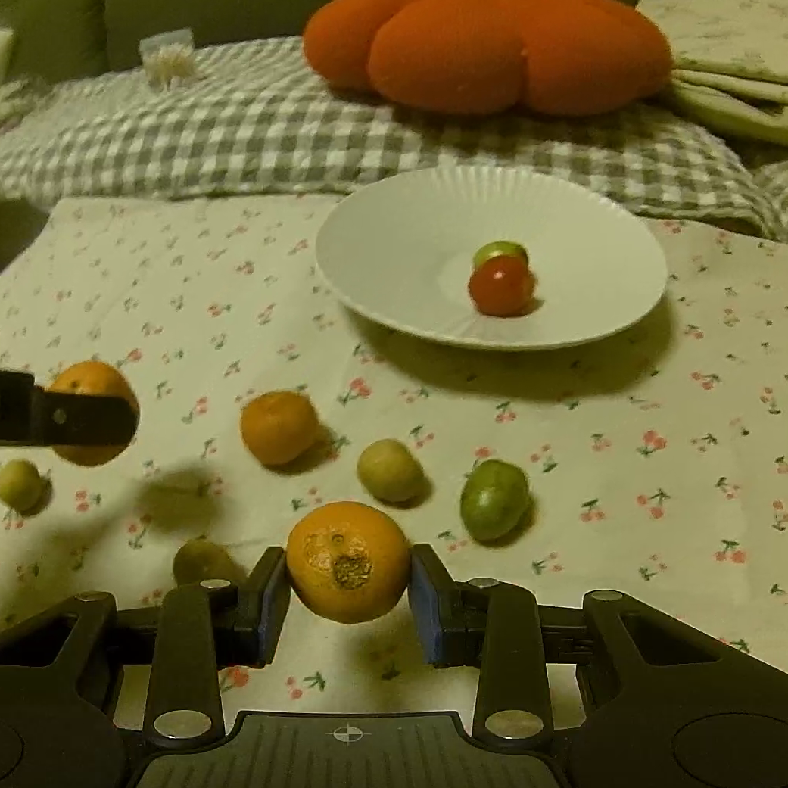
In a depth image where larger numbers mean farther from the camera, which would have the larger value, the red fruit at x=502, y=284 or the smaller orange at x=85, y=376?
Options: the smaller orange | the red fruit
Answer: the red fruit
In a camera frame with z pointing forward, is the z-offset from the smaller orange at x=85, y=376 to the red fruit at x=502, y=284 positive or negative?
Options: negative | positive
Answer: positive
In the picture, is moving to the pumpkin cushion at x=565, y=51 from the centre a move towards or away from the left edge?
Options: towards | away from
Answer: away from
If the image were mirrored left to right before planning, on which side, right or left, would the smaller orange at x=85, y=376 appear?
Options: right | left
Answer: right
